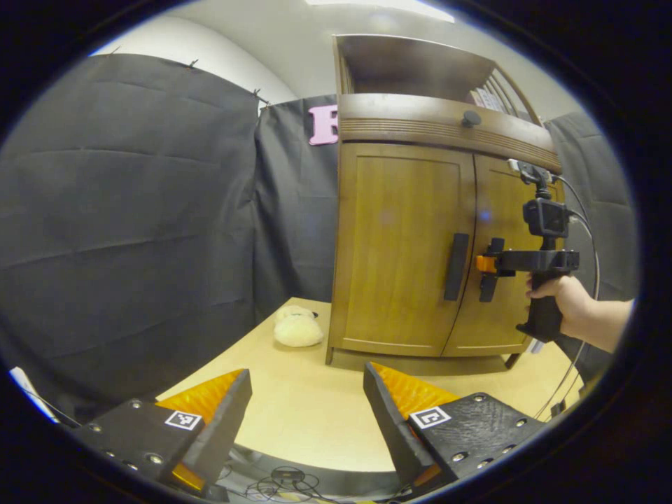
<question>Can you tell me which is farther away, the fluffy cream toy at x=298, y=330 or the point at x=386, y=194?</question>
<answer>The fluffy cream toy at x=298, y=330</answer>
<question>Can you tell me which is farther away, the point at x=440, y=257 or the point at x=120, y=297?</question>
<answer>The point at x=120, y=297</answer>
<question>Can you tell me which is farther away, the point at x=343, y=262 or the point at x=176, y=147?</question>
<answer>The point at x=176, y=147</answer>
<question>Can you tell me which is farther away, the point at x=486, y=211 or the point at x=201, y=302?</question>
<answer>The point at x=201, y=302</answer>
<question>Using depth, how far is the fluffy cream toy at x=298, y=330 from the point at x=120, y=297? A rough figure will do.</question>
<answer>0.77 metres</answer>
<question>Tell me how far it is between the point at x=343, y=262 and the point at x=486, y=211. A rough figure will do.</question>
<answer>0.39 metres</answer>
